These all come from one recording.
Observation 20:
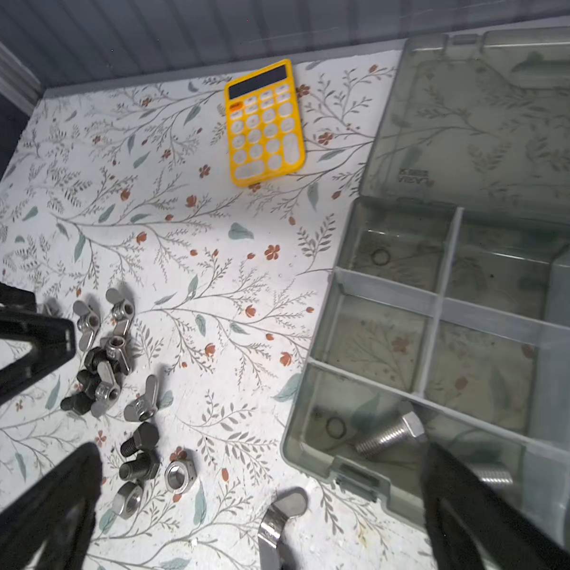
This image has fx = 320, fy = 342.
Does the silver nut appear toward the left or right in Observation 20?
left
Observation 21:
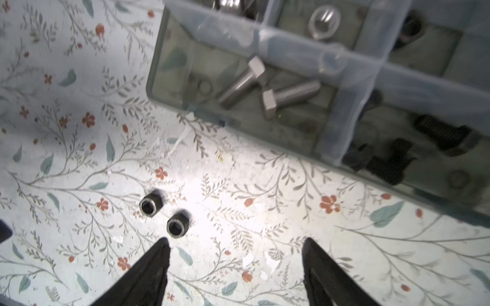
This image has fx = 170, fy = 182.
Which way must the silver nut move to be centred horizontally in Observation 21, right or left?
left
